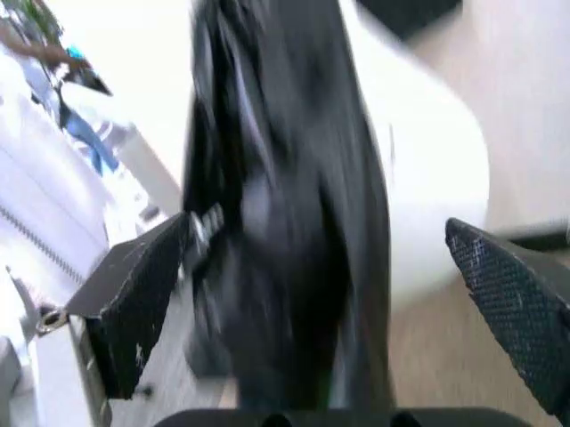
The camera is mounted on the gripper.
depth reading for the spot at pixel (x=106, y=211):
1210 mm.
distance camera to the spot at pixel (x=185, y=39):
537 mm.
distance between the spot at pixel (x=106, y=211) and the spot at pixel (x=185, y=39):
901 mm.
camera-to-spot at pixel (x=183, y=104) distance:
630 mm.
